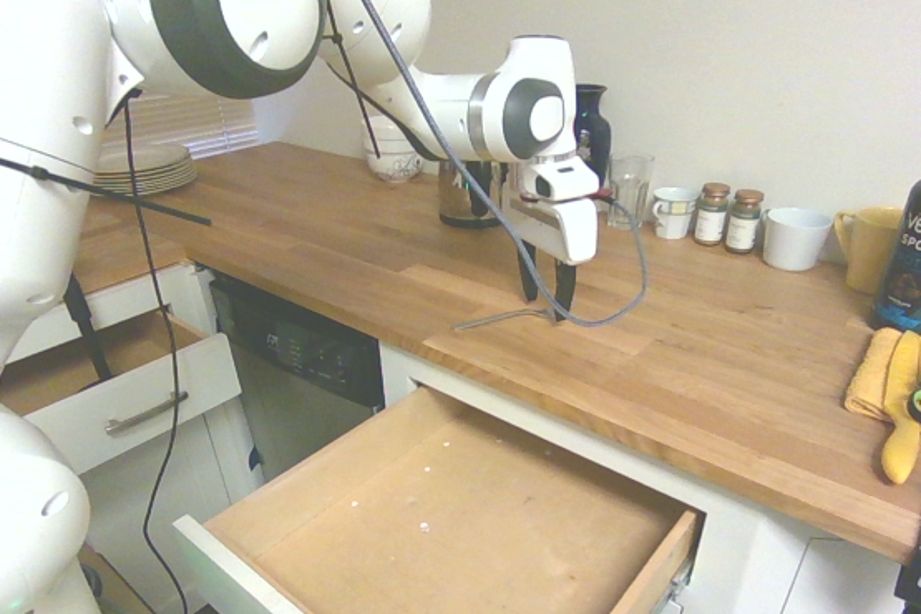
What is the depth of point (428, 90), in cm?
72.8
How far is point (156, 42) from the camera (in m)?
0.365
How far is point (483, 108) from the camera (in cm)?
69.0
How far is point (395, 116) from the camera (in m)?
0.708
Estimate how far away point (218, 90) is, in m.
0.386
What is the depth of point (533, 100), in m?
0.682
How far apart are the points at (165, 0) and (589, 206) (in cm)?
53.1
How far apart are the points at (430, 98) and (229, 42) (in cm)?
40.8
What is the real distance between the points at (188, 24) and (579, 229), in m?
0.516
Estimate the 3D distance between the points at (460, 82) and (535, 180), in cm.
14.3
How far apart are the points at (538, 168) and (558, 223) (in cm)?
7.0
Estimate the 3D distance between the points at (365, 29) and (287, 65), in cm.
14.1
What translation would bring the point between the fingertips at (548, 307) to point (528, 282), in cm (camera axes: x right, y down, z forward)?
-2.7, -3.8, 1.6
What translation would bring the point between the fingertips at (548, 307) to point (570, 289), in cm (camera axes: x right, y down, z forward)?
2.1, -1.8, -6.6
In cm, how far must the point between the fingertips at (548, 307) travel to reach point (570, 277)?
8.6
